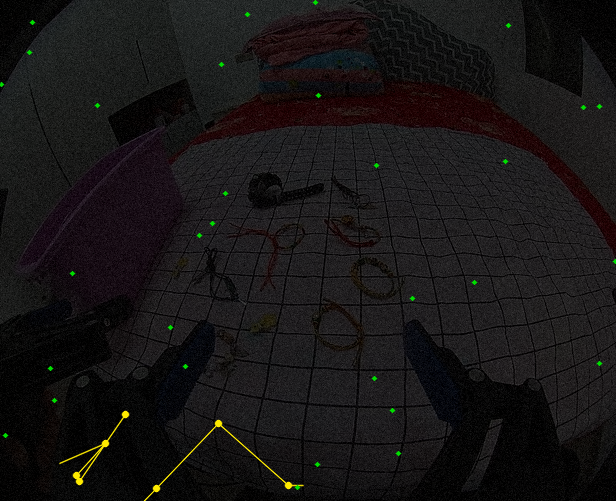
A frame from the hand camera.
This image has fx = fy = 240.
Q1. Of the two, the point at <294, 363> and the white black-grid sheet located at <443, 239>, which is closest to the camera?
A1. the point at <294, 363>

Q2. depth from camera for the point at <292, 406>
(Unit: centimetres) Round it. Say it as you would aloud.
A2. twenty centimetres

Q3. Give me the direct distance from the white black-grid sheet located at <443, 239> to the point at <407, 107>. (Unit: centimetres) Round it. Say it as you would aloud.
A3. eighty-five centimetres

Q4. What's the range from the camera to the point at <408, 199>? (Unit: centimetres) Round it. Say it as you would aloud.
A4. thirty-eight centimetres

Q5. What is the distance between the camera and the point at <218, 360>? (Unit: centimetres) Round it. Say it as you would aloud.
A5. twenty-four centimetres

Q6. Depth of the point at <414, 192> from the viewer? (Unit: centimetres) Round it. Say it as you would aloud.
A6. thirty-nine centimetres

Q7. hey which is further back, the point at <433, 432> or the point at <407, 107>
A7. the point at <407, 107>

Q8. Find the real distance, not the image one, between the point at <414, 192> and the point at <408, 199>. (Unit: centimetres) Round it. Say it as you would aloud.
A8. three centimetres

